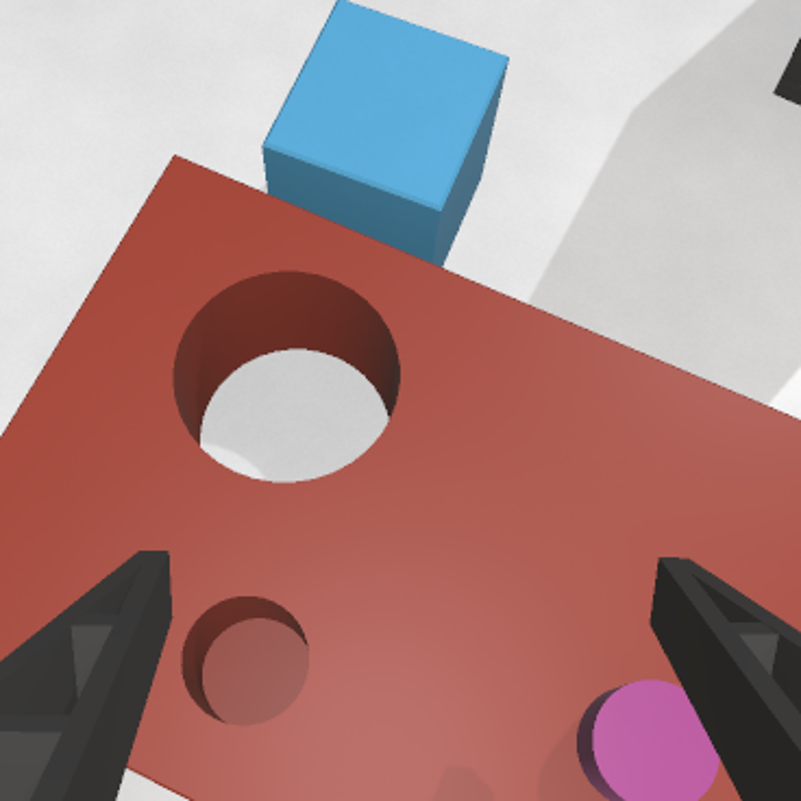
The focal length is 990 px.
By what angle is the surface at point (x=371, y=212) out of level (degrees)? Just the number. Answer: 90
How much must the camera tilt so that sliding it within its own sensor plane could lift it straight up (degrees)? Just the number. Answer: 69
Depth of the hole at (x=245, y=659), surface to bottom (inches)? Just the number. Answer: 1
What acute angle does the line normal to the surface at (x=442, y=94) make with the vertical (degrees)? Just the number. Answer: 0
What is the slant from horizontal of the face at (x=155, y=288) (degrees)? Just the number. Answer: 0
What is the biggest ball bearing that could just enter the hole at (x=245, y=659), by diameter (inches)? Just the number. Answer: 1
